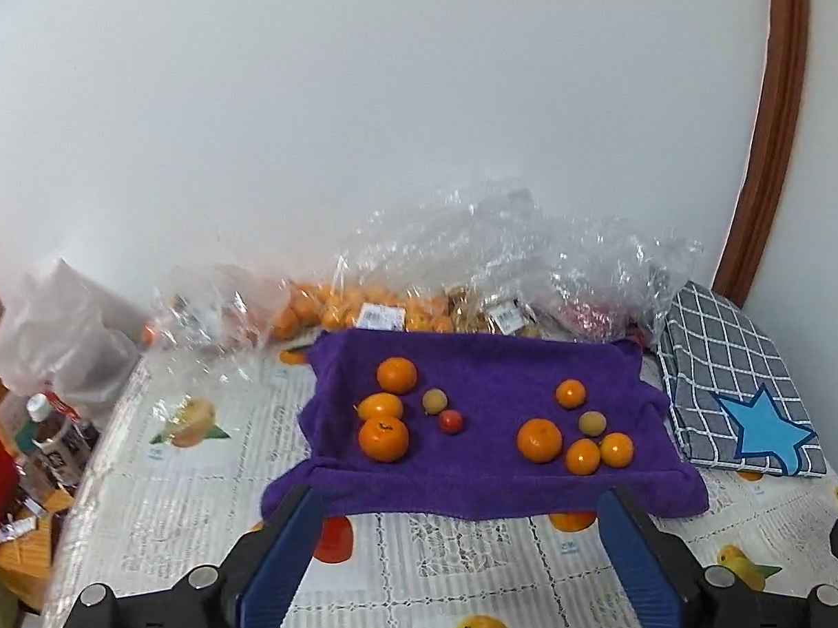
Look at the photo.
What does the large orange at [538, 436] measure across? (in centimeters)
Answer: 4 cm
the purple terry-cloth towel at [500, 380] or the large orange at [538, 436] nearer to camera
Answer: the large orange
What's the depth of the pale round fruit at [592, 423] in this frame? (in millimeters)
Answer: 409 mm
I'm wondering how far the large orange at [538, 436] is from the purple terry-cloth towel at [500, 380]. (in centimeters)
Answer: 12 cm
